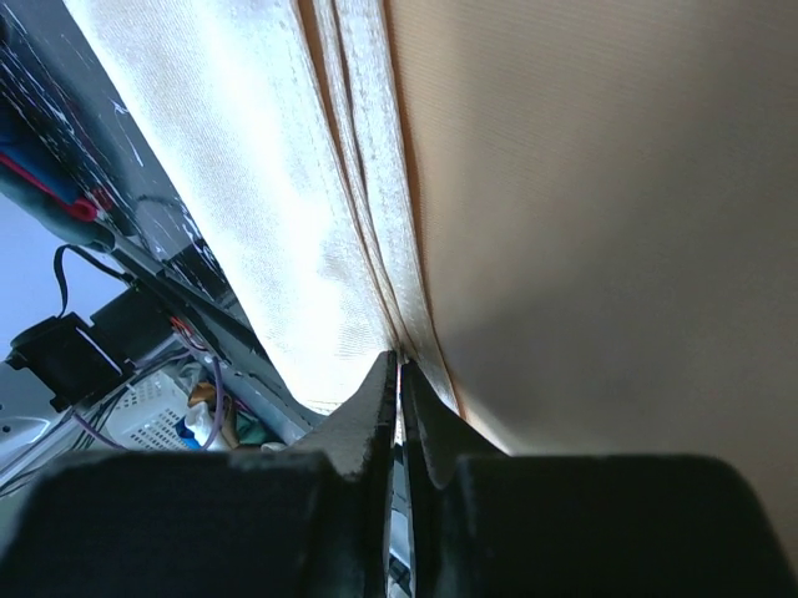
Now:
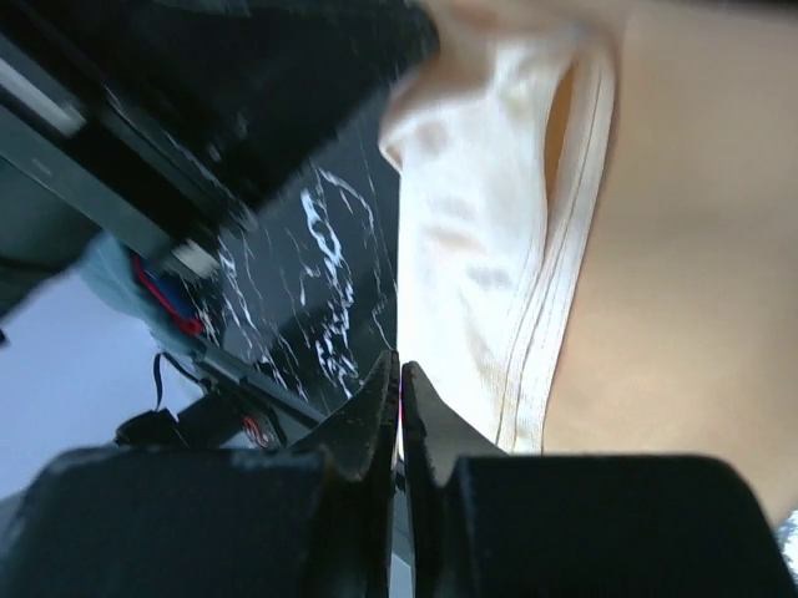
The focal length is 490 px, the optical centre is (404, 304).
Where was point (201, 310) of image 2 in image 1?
[87, 190]
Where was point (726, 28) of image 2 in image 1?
out of view
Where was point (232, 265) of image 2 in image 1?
[63, 116]
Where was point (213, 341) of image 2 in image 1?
[115, 229]
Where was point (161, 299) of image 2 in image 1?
[27, 177]
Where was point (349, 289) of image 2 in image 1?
hidden
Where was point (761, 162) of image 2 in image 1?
out of view
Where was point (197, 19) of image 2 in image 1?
out of view
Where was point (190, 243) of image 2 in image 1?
moved
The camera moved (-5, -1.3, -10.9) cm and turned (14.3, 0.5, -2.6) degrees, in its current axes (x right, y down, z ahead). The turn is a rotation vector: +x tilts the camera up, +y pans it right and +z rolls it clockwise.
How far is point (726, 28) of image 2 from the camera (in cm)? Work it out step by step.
Match in image 1: out of view, so can't triangulate
Depth ≈ 11.0 cm
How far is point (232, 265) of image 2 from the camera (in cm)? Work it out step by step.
Match in image 1: (63, 116)
Lens distortion: small
With the camera's turn undone = (63, 116) rotated by (-14.3, -0.5, 2.6) degrees = (84, 232)
Parallax in x = 84 - 232 = -148 px
Pixels from centre = 84 - 404 = -320 px
Depth = (focal length × move right - pixels from centre × move ahead) / parallax = (490 × (-5) - (-320) × (-10.9)) / (-148) = (-2450 - 3488) / (-148) = -5938 / (-148) = 40.1 cm
